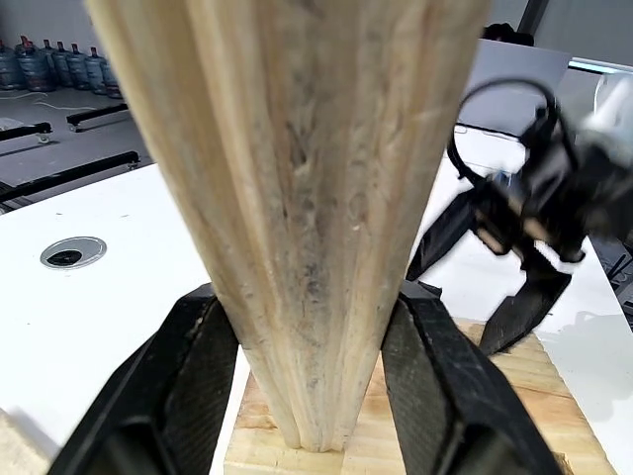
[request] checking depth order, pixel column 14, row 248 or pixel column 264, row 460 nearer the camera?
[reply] Pixel column 264, row 460
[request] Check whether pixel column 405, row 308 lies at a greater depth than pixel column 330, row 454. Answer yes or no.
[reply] No
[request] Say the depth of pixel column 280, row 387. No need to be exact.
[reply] 98 mm
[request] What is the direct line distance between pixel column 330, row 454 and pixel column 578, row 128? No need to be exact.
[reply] 242 mm
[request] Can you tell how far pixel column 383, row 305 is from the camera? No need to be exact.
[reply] 69 mm
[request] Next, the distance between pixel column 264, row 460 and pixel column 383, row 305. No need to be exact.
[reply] 115 mm
